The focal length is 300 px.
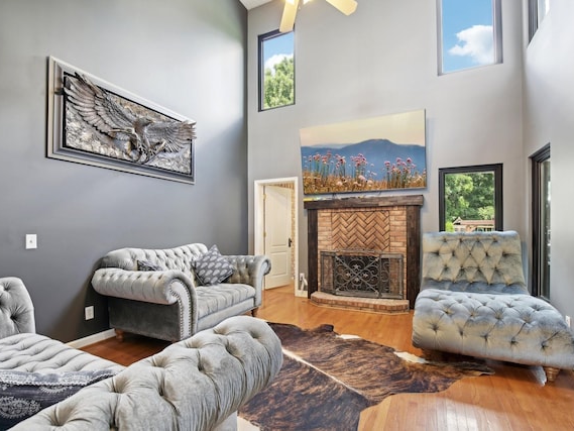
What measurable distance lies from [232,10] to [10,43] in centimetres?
375

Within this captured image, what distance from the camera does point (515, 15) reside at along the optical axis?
3.98 m

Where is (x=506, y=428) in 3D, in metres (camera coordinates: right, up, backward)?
(1.22, -1.19, -1.73)

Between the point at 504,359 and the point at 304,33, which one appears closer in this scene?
the point at 504,359

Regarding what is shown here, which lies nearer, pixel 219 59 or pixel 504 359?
pixel 504 359

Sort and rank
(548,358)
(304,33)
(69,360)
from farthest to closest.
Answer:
(304,33) > (548,358) > (69,360)

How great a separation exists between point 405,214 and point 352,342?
210 cm

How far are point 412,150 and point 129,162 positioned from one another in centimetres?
370

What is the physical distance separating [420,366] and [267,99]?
4812 millimetres

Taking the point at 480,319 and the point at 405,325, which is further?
the point at 405,325

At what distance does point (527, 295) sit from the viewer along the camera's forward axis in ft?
9.40

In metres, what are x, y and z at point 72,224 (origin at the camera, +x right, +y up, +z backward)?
(-1.98, -0.08, -2.73)

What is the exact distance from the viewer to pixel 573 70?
254cm

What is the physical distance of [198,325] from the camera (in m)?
2.72

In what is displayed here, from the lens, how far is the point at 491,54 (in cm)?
416

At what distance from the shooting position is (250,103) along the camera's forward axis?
5.55 meters

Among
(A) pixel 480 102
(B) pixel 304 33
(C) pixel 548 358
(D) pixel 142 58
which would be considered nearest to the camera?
(C) pixel 548 358

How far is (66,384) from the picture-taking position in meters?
0.77

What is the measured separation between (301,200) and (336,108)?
1.60 m

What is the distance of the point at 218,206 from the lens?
15.6ft

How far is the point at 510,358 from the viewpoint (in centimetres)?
224

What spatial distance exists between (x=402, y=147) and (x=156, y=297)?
3739mm

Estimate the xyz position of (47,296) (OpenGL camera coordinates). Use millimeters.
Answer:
(-2072, -699, -2551)
